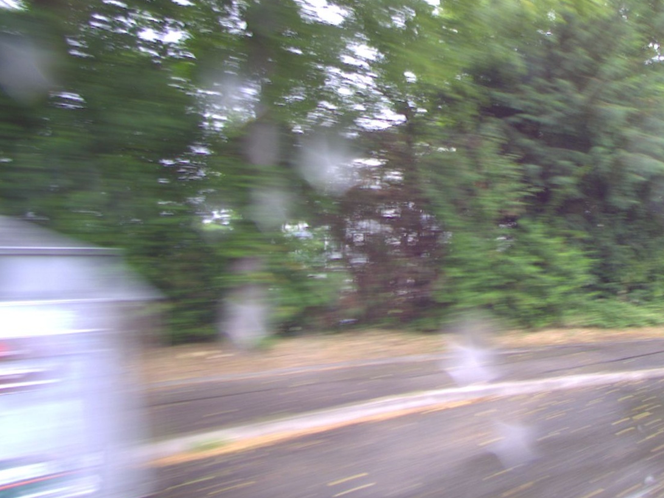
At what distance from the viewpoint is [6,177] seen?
624 centimetres

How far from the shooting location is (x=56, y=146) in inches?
243

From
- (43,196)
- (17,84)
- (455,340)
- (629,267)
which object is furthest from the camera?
(629,267)

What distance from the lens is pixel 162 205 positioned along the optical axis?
26.0 ft

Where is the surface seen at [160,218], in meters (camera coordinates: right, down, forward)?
(-1.80, -0.31, 6.67)

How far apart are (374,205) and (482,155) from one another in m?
1.87

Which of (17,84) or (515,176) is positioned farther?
(515,176)

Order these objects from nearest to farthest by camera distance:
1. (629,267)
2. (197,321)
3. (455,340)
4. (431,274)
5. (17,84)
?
(17,84) → (197,321) → (455,340) → (431,274) → (629,267)

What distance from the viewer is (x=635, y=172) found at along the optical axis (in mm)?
9357

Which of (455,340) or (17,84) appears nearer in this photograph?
(17,84)

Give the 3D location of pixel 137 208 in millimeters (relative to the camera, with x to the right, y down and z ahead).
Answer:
(-2112, -423, 6941)

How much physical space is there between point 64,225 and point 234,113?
2.02 m

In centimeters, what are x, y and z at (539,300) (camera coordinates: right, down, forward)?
(334, 79, 943)

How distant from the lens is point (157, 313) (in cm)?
761

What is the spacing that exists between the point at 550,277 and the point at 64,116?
6929 millimetres

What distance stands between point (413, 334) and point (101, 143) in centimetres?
468

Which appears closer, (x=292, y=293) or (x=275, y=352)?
(x=275, y=352)

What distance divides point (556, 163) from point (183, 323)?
6412 millimetres

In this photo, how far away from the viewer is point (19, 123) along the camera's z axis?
245 inches

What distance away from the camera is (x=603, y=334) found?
9.32 metres

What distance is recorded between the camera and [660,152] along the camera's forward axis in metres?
10.0

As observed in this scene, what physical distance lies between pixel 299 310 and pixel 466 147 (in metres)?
4.17

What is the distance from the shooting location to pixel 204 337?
25.5 feet
